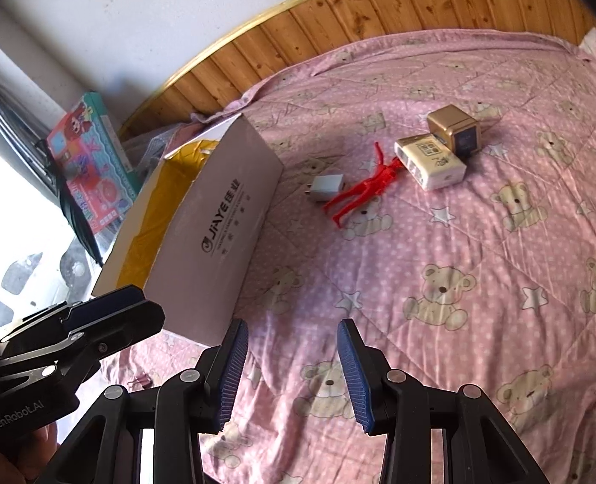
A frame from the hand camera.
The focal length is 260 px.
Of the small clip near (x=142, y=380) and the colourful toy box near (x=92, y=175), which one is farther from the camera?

Probably the colourful toy box.

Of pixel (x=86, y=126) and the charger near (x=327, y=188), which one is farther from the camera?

Probably pixel (x=86, y=126).

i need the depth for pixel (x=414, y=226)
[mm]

The depth is 253 millimeters.

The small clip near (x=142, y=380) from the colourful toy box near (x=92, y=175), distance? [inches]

Looks like 30.8 inches.

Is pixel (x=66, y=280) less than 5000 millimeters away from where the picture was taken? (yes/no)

Yes

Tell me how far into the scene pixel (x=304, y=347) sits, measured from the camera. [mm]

It's roughly 240 millimeters from the lens.

